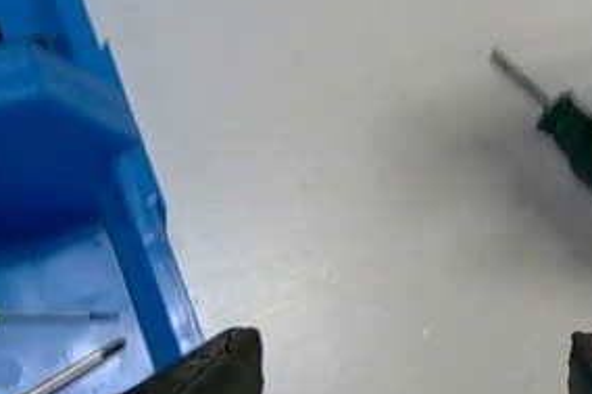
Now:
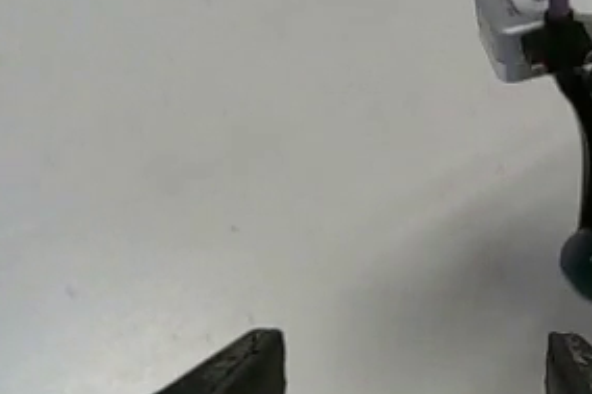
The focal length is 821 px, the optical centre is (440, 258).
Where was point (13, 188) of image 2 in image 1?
[264, 79]
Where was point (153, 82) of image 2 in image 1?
[398, 2]
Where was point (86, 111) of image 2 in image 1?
[335, 18]
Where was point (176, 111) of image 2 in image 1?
[416, 33]
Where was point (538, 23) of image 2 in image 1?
moved
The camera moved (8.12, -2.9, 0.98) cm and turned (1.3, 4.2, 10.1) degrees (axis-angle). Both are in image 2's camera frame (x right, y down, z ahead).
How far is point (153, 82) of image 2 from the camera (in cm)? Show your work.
Same point in image 1: (398, 2)
Lens distortion: small
Without the rotation = (398, 2) rotated by (-1.3, -4.2, -10.1) degrees = (295, 37)
Parallax in x = 295 - 153 = 142 px
Pixels from centre = 295 - 440 = -145 px
Depth = (focal length · move right - pixels from centre · move ahead) / parallax = (821 · 8.12 - (-145) · 0.98) / 142 = (6666.52 - (-142.1)) / 142 = 6808.62 / 142 = 47.9 cm
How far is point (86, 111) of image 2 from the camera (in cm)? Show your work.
Same point in image 1: (335, 18)
Lens distortion: small
Without the rotation = (335, 18) rotated by (-1.3, -4.2, -10.1) degrees = (235, 62)
Parallax in x = 235 - 86 = 149 px
Pixels from centre = 235 - 440 = -205 px
Depth = (focal length · move right - pixels from centre · move ahead) / parallax = (821 · 8.12 - (-205) · 0.98) / 149 = (6666.52 - (-200.9)) / 149 = 6867.42 / 149 = 46.1 cm
